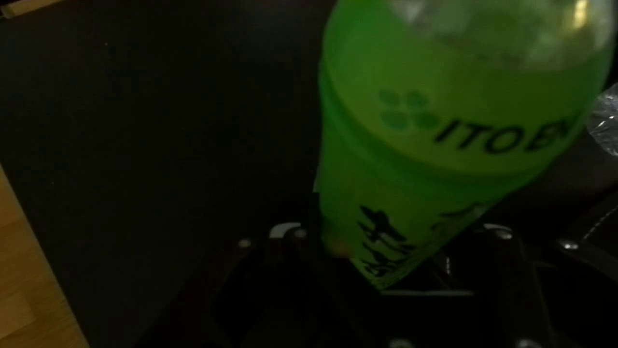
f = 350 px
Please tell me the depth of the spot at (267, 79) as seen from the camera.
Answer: 25.5cm.
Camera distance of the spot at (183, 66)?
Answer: 24.7cm.
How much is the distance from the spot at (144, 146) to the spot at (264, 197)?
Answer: 8.6cm.
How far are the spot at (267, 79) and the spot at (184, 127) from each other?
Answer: 6.7cm.
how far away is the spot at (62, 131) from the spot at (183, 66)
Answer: 8.8cm.
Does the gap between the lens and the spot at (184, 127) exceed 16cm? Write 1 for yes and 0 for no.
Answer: 1
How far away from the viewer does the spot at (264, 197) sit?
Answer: 23.9cm.
